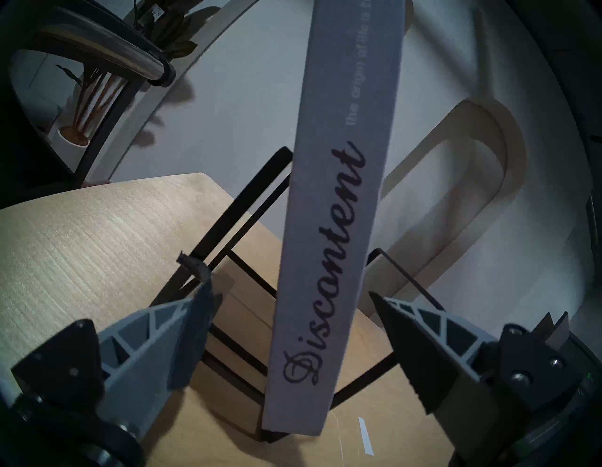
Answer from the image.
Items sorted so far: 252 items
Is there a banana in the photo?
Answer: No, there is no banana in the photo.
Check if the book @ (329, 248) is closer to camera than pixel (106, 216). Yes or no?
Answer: yes
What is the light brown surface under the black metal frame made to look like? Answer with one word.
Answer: Wood
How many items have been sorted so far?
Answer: So far, 252 items have been sorted.
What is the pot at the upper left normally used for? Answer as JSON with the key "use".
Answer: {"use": "holding a plant"}
